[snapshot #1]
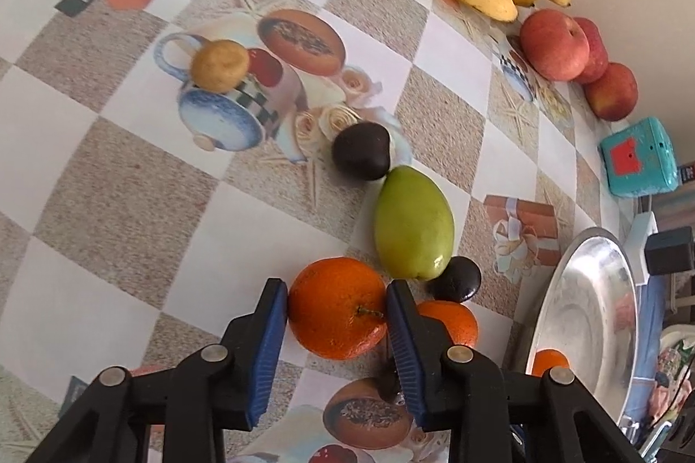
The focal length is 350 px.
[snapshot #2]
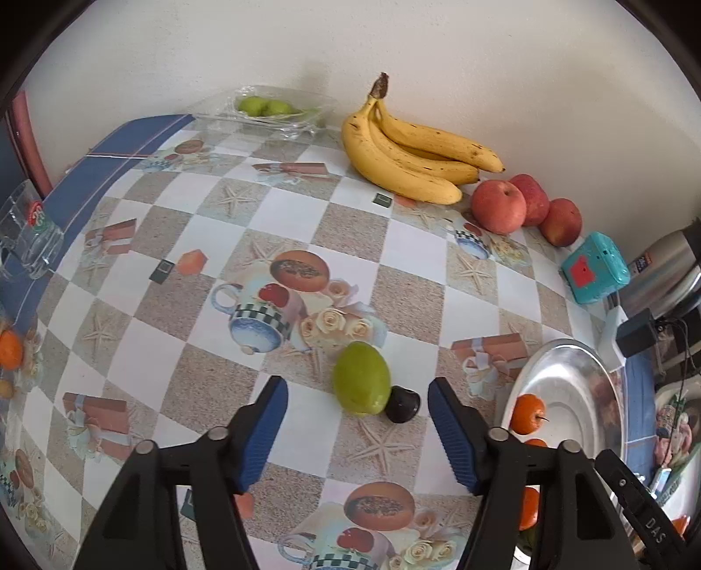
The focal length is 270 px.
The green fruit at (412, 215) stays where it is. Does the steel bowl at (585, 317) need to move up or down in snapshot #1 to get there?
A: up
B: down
A

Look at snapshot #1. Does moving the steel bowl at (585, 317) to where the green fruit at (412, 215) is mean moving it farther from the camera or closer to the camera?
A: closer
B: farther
A

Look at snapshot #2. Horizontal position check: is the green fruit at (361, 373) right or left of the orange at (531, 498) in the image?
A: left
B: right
A

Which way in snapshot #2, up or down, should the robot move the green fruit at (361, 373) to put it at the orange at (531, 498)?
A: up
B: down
B

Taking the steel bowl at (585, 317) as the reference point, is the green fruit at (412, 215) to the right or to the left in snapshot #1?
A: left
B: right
A

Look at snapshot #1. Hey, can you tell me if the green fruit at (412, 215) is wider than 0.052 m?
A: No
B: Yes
A

